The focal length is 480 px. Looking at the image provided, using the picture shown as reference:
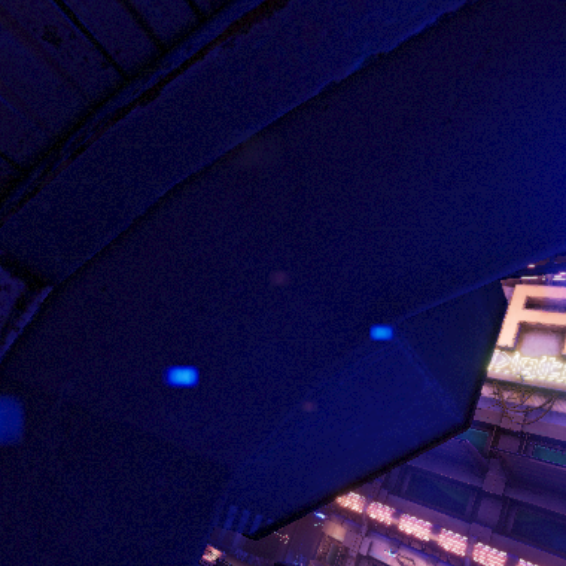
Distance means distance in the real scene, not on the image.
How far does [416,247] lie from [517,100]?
1.16m

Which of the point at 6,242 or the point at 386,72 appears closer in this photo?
the point at 6,242

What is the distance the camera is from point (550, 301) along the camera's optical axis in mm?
21801

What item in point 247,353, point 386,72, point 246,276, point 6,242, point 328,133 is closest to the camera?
point 6,242

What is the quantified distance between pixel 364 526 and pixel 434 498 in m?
3.64

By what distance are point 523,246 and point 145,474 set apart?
11.4ft

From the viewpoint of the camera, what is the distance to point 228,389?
3.83 metres

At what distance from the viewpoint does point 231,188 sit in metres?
3.00

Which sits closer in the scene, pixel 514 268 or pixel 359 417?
pixel 514 268

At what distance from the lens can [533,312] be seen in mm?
21675

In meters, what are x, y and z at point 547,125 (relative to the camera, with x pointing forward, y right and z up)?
(3.04, 1.62, 0.93)

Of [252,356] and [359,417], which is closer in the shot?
[252,356]

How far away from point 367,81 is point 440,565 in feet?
72.4

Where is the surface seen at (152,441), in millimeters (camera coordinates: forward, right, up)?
(3632, -1020, -1262)

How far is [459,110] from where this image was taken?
9.59 feet

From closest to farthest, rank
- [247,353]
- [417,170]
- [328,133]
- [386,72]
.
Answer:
[386,72]
[328,133]
[417,170]
[247,353]

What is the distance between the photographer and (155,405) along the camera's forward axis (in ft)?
11.5

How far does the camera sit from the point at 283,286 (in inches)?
142

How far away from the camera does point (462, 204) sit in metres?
3.43

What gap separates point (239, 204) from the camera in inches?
121

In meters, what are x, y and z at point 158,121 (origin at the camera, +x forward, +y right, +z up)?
(2.21, -0.53, 0.68)

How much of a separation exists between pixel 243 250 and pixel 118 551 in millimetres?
2475

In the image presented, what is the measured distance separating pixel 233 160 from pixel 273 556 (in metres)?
56.5
